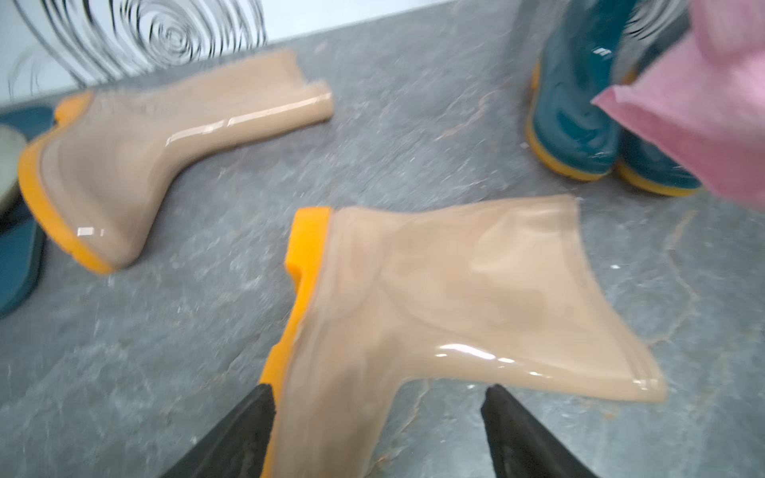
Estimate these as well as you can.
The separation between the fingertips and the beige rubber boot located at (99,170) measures 303 mm.
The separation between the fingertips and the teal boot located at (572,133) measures 328 mm.
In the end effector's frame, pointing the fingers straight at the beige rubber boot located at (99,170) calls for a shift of 246 mm to the left and 35 mm up.
